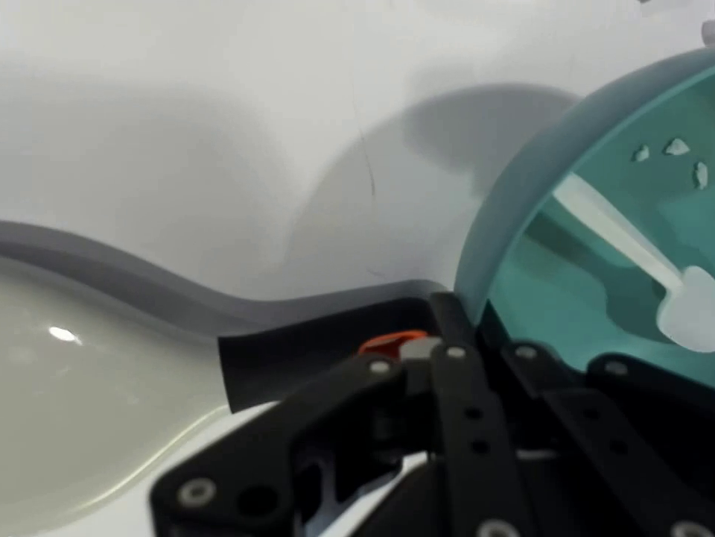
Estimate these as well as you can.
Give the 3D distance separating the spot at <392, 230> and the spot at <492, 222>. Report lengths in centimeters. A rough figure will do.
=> 10 cm
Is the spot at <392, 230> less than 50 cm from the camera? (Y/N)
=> Y
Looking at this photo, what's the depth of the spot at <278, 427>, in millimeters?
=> 100 mm
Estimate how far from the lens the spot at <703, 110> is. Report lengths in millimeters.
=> 177 mm
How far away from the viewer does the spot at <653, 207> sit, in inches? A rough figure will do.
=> 8 in
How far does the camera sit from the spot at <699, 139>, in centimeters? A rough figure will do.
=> 18 cm
